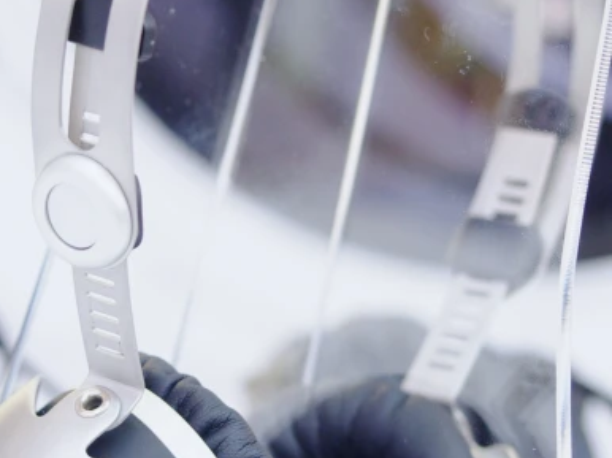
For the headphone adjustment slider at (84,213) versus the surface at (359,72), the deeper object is the surface at (359,72).
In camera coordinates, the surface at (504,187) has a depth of forty-eight centimetres.
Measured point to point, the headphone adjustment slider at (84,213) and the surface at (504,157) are fourteen centimetres apart.
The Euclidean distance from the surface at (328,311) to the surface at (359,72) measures seven centimetres.
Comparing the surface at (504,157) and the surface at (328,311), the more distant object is the surface at (328,311).
